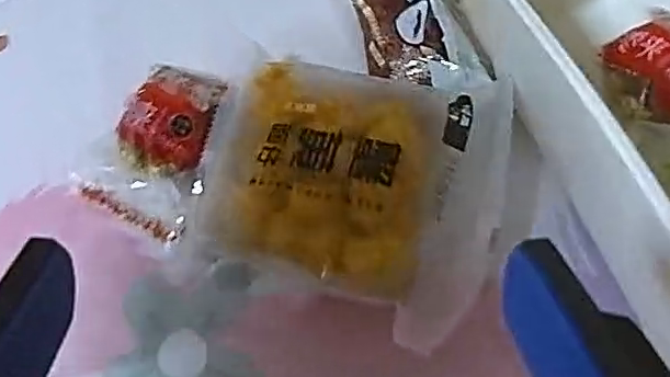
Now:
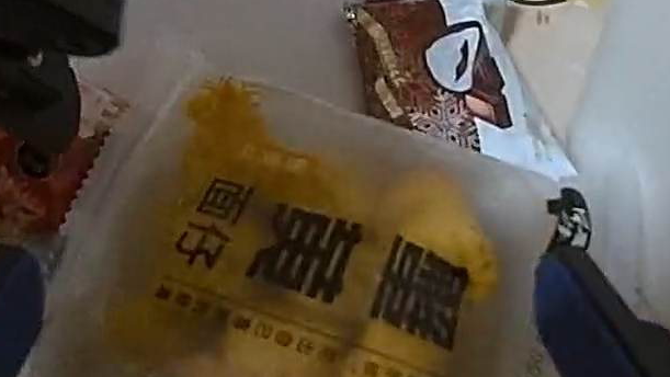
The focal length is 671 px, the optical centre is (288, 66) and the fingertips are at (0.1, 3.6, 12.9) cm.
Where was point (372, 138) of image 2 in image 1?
[351, 86]
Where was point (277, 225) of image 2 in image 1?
[302, 139]
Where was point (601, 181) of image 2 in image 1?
[499, 85]
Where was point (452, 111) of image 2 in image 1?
[412, 57]
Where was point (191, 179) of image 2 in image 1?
[261, 124]
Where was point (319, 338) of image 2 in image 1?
[328, 191]
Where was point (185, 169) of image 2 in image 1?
[258, 119]
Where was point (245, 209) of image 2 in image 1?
[288, 135]
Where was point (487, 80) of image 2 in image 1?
[432, 34]
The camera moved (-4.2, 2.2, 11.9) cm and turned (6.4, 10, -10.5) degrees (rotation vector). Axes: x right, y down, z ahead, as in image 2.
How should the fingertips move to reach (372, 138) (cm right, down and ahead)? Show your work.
In image 1: (351, 86)
Lens distortion: small
Corrected for the turn = (351, 86) rotated by (-6.4, -10, 10.5) degrees = (222, 162)
Shift in x = 222 - 372 = -150 px
Pixels from centre = 222 - 288 = -66 px
Depth = (focal length * move right - pixels from centre * move ahead) / shift = (671 * (-4.2) - (-66) * 11.9) / (-150) = (-2818.2 - (-785.4)) / (-150) = -2032.8 / (-150) = 13.6 cm
Right of the camera = (x - centre x) * depth / focal length = (372 - 288) * 13.6 / 671 = 1.7 cm
Down from the camera = (y - centre y) * depth / focal length = (138 - 66) * 13.6 / 671 = 1.5 cm
From the fingertips = (right, down, depth) - fingertips = (1.7, 1.5, 13.6) - (0.1, 3.6, 12.9) = (1.6, -2.1, 0.7) cm
Between the fingers? no
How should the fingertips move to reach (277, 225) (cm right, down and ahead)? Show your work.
In image 1: (302, 139)
Lens distortion: small
Corrected for the turn = (302, 139) rotated by (-6.4, -10, 10.5) degrees = (163, 208)
Shift in x = 163 - 277 = -114 px
Pixels from centre = 163 - 288 = -125 px
Depth = (focal length * move right - pixels from centre * move ahead) / shift = (671 * (-4.2) - (-125) * 11.9) / (-114) = (-2818.2 - (-1487.5)) / (-114) = -1330.7 / (-114) = 11.7 cm
Right of the camera = (x - centre x) * depth / focal length = (277 - 288) * 11.7 / 671 = -0.2 cm
Down from the camera = (y - centre y) * depth / focal length = (225 - 66) * 11.7 / 671 = 2.8 cm
From the fingertips = (right, down, depth) - fingertips = (-0.2, 2.8, 11.7) - (0.1, 3.6, 12.9) = (-0.3, -0.8, -1.2) cm
Between the fingers? maybe
